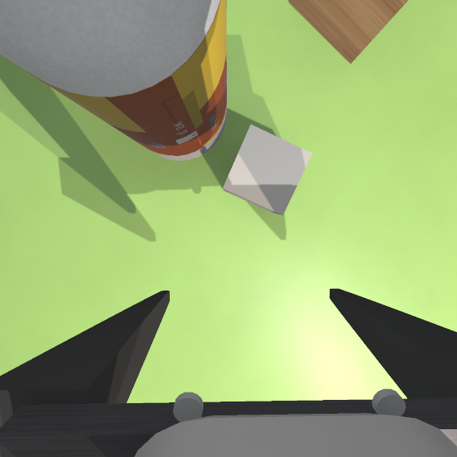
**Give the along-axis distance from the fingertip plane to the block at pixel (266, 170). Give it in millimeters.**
7

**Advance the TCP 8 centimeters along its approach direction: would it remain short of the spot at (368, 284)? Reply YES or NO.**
NO.

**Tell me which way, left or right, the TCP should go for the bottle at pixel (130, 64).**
left

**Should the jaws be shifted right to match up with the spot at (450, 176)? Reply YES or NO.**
YES.

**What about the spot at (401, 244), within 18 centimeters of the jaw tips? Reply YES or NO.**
YES.

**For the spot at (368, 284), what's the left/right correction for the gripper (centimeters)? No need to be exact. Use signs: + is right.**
+8

